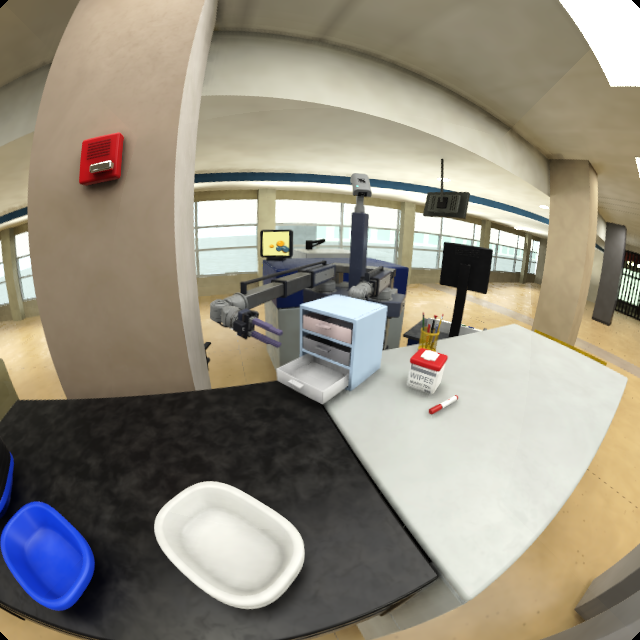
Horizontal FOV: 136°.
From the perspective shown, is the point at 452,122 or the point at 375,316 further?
the point at 452,122

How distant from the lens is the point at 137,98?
0.610 m

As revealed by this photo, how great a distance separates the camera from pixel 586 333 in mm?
4625

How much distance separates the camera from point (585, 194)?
233.3 centimetres

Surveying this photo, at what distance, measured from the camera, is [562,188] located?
269.5cm

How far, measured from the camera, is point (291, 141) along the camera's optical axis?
8.420ft

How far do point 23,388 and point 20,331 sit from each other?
3728 millimetres

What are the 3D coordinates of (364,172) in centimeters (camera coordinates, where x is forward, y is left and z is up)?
(408.2, -75.8, 251.4)

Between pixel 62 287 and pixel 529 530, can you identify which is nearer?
pixel 529 530

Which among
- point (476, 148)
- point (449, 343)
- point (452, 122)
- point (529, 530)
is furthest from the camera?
point (476, 148)

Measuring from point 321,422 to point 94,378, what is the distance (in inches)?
40.63

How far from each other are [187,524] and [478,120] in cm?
378.8

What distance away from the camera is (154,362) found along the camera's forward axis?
98.4cm

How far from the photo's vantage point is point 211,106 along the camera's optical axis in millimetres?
1505

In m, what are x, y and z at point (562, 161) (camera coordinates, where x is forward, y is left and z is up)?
(2.524, -3.905, 2.553)

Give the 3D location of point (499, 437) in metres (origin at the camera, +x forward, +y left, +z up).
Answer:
(0.580, -0.495, -0.324)

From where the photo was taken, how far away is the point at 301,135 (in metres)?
2.369

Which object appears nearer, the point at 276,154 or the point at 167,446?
the point at 167,446

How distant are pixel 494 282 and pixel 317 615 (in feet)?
44.077

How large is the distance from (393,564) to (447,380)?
686 millimetres

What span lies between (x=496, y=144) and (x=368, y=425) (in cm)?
354.5

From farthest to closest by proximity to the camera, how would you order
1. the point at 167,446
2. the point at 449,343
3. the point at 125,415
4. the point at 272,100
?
the point at 272,100, the point at 449,343, the point at 125,415, the point at 167,446

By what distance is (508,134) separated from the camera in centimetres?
231.4
